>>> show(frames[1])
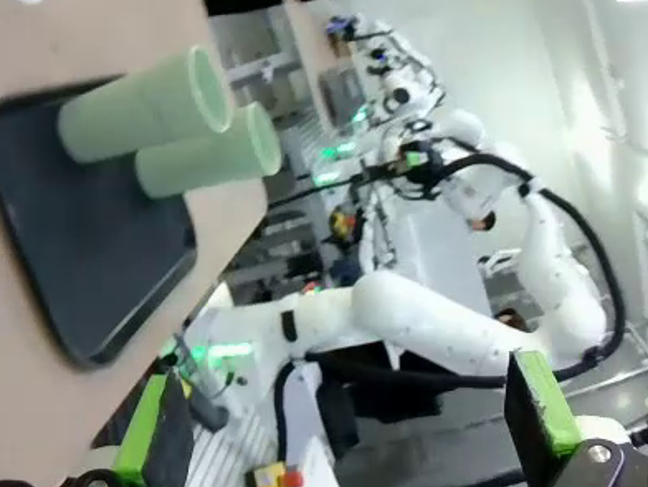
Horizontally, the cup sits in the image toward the left.
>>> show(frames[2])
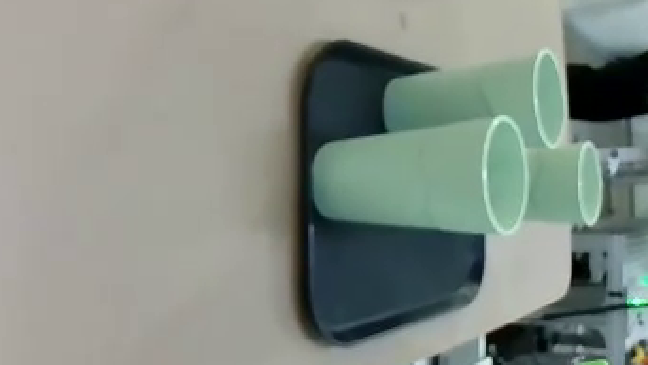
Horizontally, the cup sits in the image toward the right.
